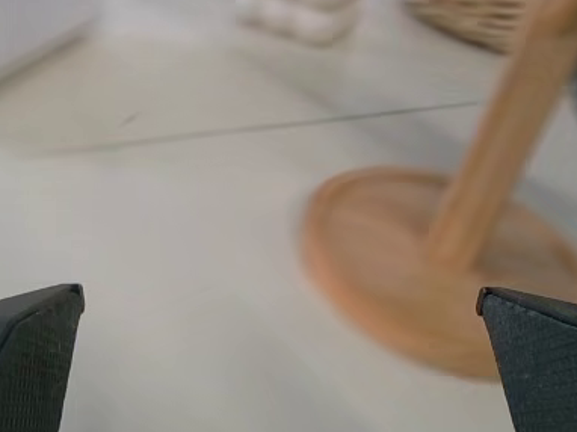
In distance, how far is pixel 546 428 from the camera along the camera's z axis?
8.3cm

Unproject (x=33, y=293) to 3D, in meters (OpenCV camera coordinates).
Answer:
(-0.040, 0.012, 0.091)

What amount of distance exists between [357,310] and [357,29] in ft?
1.157

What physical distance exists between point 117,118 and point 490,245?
18.5 centimetres

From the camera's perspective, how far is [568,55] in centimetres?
19.2

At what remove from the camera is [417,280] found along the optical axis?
9.10 inches

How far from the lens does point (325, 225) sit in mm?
247

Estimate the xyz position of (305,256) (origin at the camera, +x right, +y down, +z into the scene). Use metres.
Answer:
(0.007, 0.016, 0.243)

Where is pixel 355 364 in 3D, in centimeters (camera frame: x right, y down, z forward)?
(2.2, 5.1, 20.2)

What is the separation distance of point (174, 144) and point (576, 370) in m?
0.236

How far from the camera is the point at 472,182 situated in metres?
0.229

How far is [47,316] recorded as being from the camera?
8.3 cm

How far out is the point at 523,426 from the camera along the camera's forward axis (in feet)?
0.294

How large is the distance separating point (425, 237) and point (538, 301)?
0.528ft

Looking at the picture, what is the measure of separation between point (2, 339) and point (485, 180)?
0.192 m

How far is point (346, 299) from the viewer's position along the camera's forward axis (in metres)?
0.217

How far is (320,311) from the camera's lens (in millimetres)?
221

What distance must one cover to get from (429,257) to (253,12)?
11.52 inches
